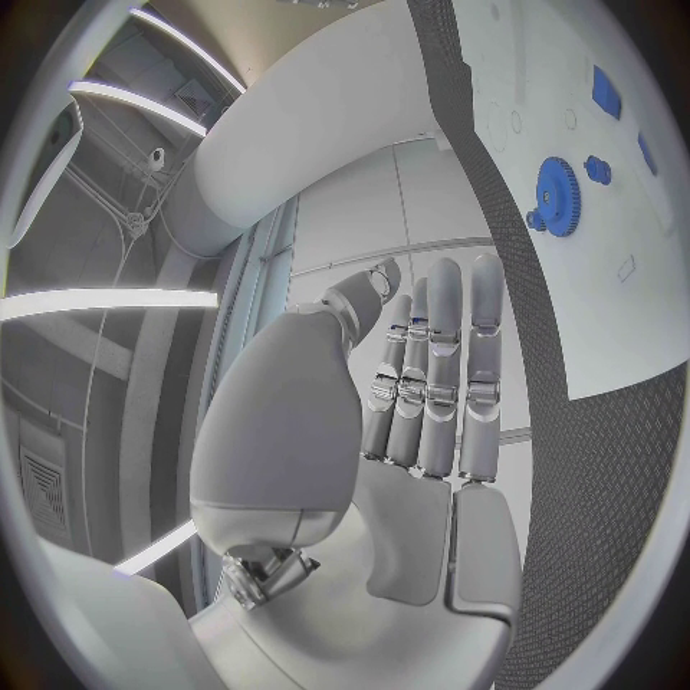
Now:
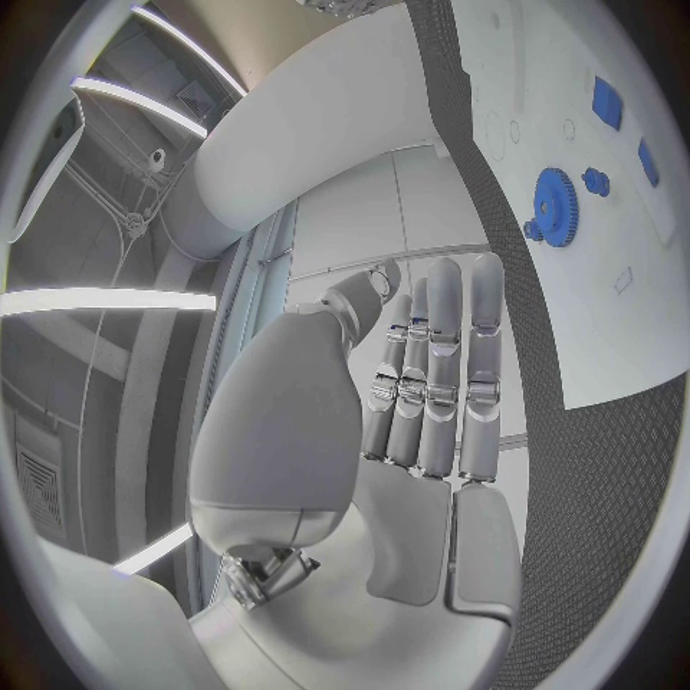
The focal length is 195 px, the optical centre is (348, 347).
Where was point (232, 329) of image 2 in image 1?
[234, 326]
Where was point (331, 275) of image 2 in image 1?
[333, 270]
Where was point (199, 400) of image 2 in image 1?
[202, 397]
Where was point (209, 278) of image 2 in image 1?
[210, 275]
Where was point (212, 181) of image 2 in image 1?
[212, 179]
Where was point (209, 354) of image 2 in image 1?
[211, 351]
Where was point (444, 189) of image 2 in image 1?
[446, 182]
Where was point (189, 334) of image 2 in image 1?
[191, 331]
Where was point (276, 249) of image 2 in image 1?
[278, 245]
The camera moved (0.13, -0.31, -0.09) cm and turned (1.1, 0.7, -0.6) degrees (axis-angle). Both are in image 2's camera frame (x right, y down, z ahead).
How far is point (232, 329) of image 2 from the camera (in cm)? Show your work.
Match in image 1: (234, 326)
Lens distortion: too large to triangulate
Depth ≈ 170.1 cm
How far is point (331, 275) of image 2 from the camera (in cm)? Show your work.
Match in image 1: (333, 270)
Lens distortion: too large to triangulate
Depth ≈ 124.7 cm
